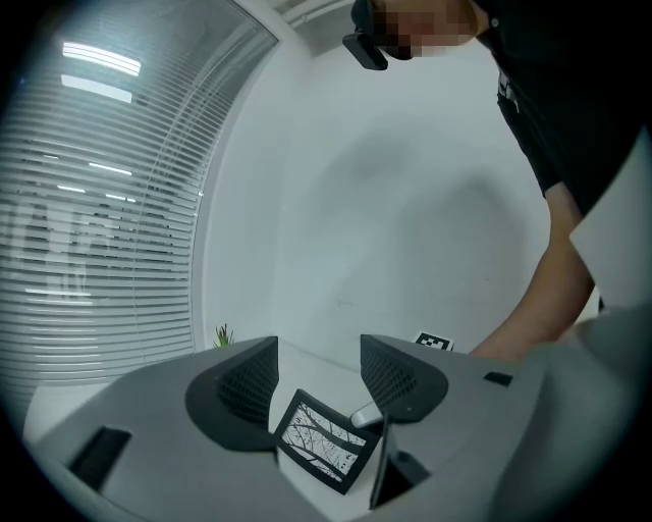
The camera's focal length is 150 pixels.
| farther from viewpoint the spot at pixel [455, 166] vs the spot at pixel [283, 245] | spot at pixel [283, 245] |
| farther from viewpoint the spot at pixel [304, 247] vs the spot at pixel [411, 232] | spot at pixel [304, 247] |
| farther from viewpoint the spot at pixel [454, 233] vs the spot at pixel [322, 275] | spot at pixel [322, 275] |
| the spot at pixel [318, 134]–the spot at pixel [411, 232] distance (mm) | 582 |
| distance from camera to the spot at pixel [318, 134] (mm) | 566 |
